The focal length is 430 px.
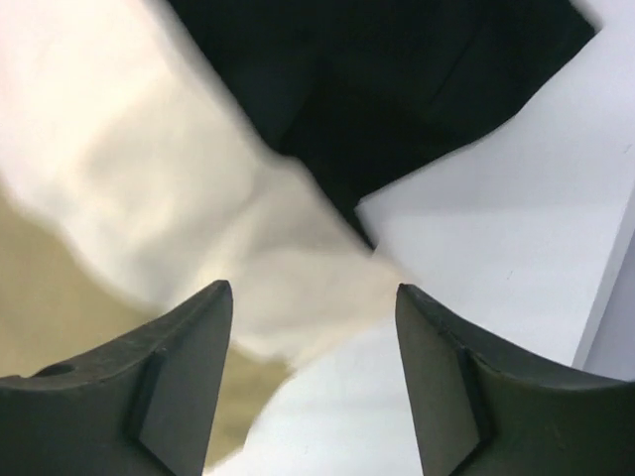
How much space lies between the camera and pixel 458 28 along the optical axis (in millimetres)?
151

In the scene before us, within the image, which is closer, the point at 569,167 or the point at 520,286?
the point at 569,167

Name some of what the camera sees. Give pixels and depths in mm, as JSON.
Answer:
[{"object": "black garment", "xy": [380, 80], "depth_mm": 158}, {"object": "cream cloth", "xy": [142, 188], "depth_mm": 175}]

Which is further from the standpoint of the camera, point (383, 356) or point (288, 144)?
point (383, 356)

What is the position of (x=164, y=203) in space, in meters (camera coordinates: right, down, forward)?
(-0.063, -0.014, 0.178)

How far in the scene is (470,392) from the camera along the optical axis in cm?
7.4

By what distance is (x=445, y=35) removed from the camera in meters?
0.152

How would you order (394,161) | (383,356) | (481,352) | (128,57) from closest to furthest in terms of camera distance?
(481,352), (128,57), (394,161), (383,356)

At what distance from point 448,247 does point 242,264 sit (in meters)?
0.093

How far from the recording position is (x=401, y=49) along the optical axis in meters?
0.154

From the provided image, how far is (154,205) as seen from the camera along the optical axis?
0.587 ft

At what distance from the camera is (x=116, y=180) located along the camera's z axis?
0.568 feet

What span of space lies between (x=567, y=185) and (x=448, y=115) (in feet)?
0.211

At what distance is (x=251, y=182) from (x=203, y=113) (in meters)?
0.032

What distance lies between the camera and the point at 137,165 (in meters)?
0.170

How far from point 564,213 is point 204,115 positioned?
158 mm

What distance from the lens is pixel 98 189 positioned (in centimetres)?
17.4

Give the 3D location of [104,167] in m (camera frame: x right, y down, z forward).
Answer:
(-0.084, -0.028, 0.170)
